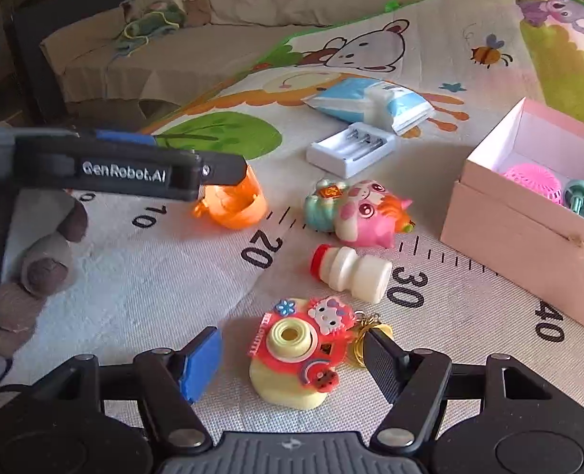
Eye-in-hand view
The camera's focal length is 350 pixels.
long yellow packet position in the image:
No long yellow packet in view
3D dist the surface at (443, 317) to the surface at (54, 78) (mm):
2384
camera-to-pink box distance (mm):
165
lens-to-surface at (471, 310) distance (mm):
191
